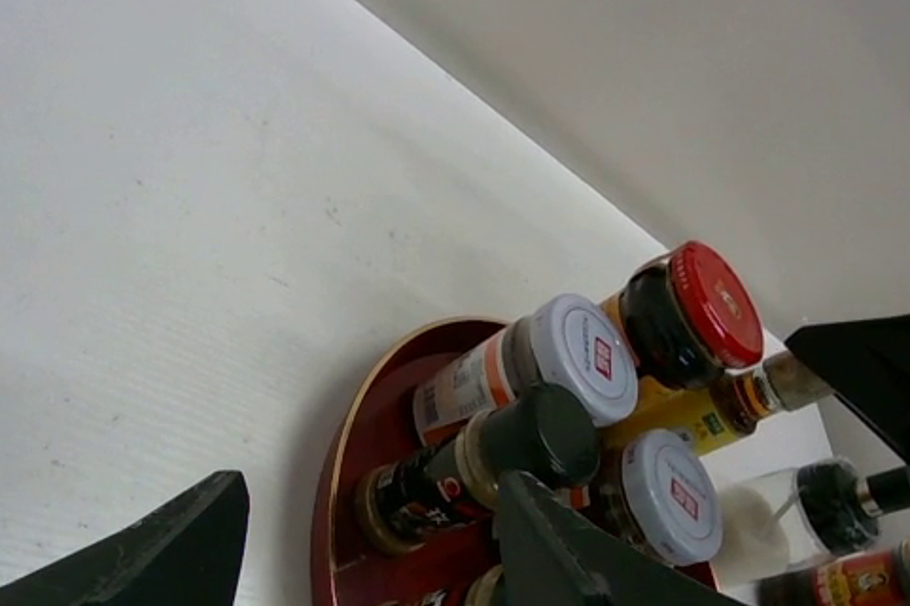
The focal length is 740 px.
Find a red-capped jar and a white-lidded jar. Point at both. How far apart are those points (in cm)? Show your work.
Red-capped jar: at (685, 315), depth ≈ 32.8 cm
White-lidded jar: at (568, 347), depth ≈ 31.0 cm
Difference in the image plane ≈ 5.9 cm
Depth difference = 32.8 - 31.0 = 1.8 cm
Total distance = √(difference in the image plane² + depth difference²) = √(5.9² + 1.8²) = 6.2 cm
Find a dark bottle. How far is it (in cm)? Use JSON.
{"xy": [441, 489], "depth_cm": 28.8}
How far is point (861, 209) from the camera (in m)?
0.702
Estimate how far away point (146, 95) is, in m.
0.347
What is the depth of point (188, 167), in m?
0.346
